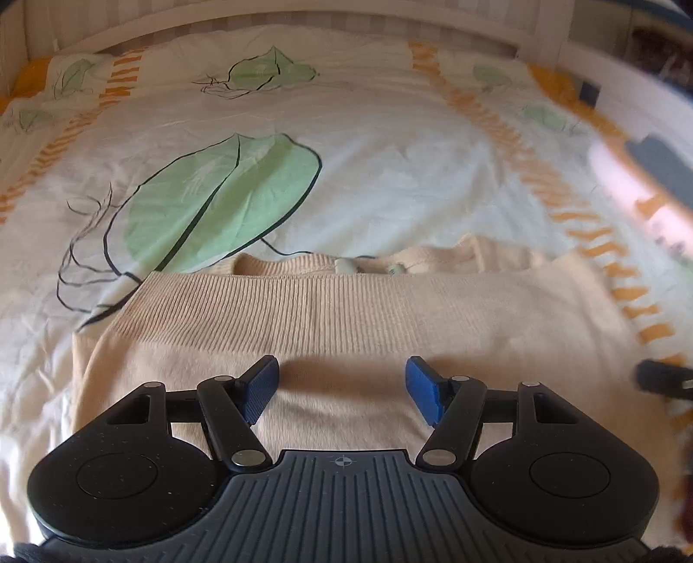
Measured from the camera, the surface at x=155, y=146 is 38 centimeters away.
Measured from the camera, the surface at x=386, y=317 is 19 centimeters away.
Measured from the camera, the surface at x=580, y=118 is 58 centimeters away.
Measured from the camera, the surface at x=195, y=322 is 18 centimeters away.
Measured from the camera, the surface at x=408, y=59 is 72 centimeters away.
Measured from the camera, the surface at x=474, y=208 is 29 centimeters away.
